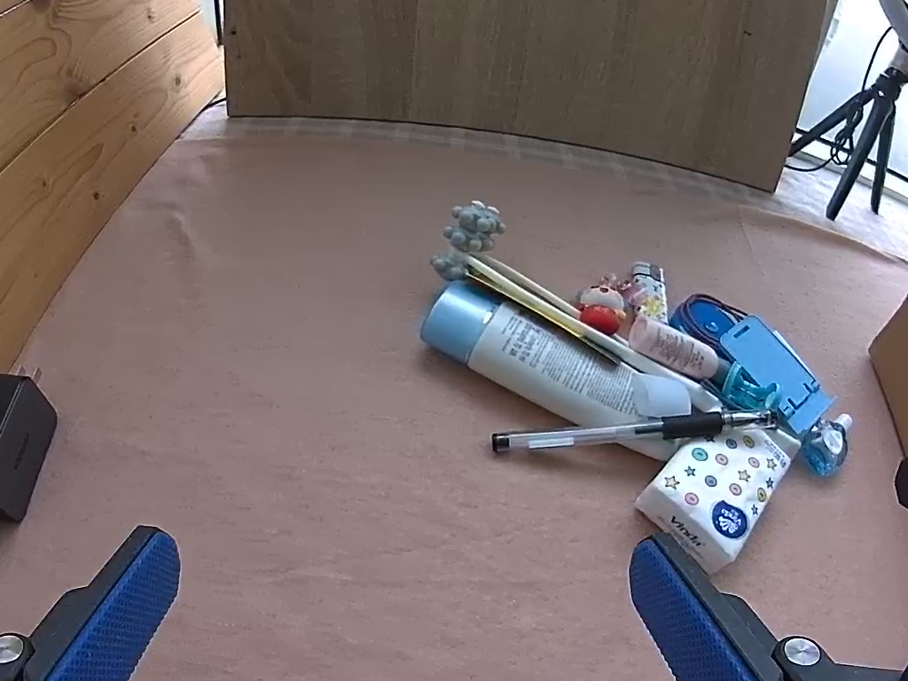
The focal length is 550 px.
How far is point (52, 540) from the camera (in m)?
0.21
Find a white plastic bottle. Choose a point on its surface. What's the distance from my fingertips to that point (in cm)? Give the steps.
Where the fingertips would meet: at (404, 512), depth: about 13.1 cm
White plastic bottle: at (473, 324), depth: about 26.6 cm
Ahead = object depth - fingertip depth = 26.6 - 13.1 = 13.5 cm
Right of the fingertips: about 3.4 cm
Down from the fingertips: about -5.7 cm
Straight-line distance = sqrt(ahead^2 + right^2 + down^2) = sqrt(13.5^2 + 3.4^2 + (-5.7)^2) = 15.0 cm
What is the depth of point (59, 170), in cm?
29.7
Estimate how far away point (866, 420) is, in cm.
27.3
